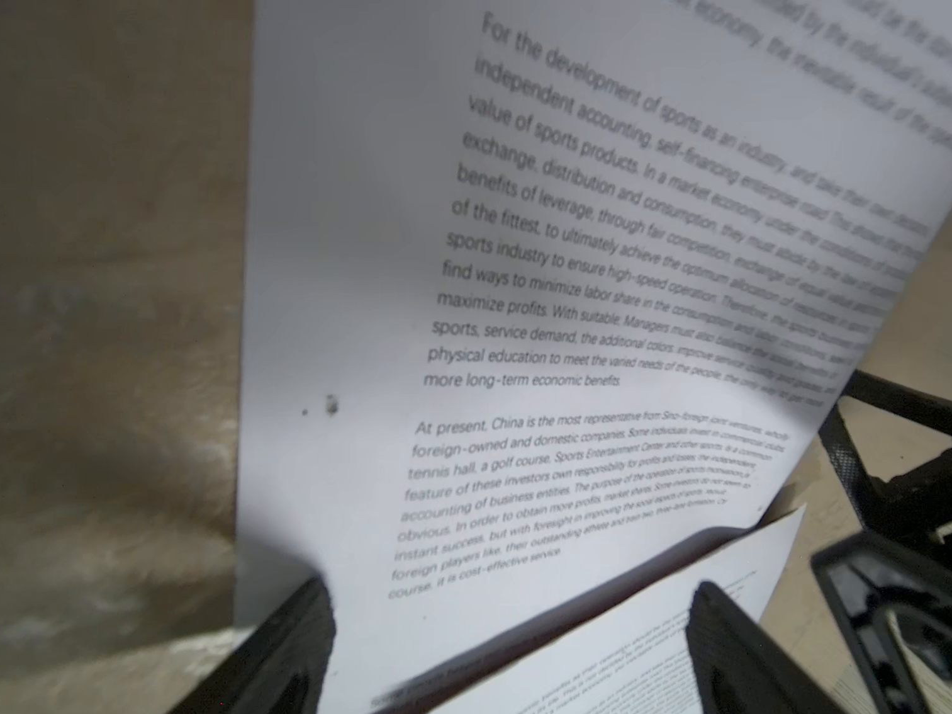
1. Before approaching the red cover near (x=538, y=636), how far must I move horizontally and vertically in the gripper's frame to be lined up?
Right 6 mm, down 46 mm.
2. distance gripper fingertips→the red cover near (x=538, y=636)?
About 52 mm.
